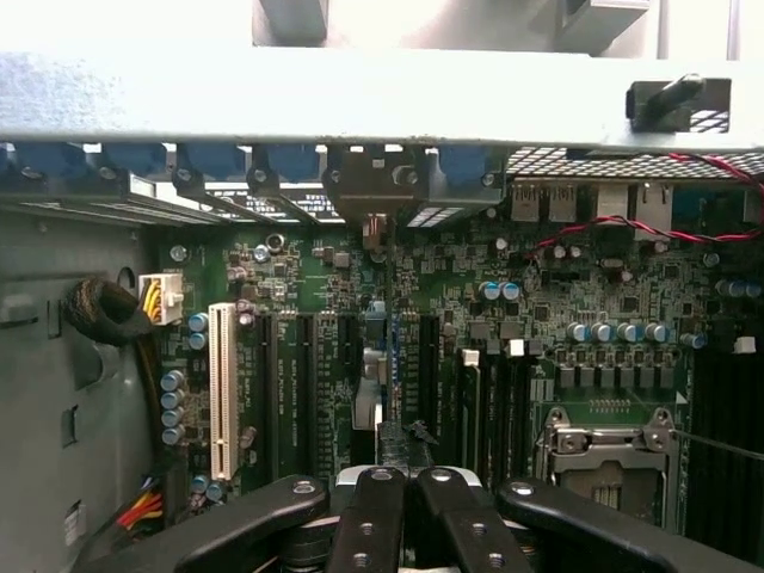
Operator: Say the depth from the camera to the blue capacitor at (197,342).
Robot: Estimated at 0.229 m.
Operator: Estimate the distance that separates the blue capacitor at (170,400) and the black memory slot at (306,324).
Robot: It's about 0.078 m.
